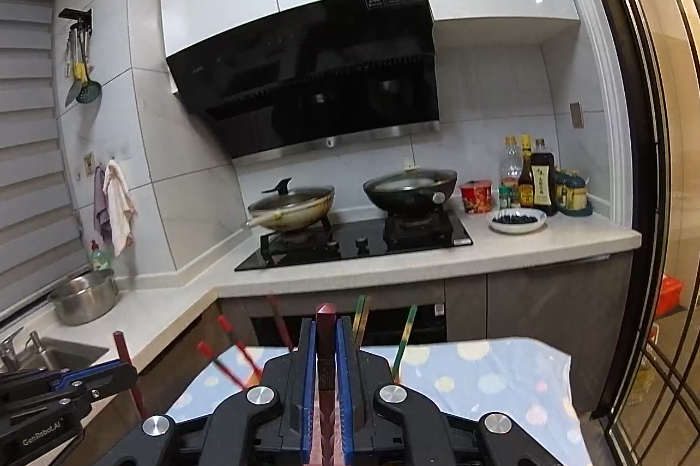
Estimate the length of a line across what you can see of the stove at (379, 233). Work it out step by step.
Real size ≈ 69.8 cm
Opposite edges: (260, 246), (461, 225)
Apparent size = √((461 - 260)² + (246 - 225)²) = 202 px
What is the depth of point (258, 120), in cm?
126.8
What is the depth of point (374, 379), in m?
0.090
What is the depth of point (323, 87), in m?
1.148
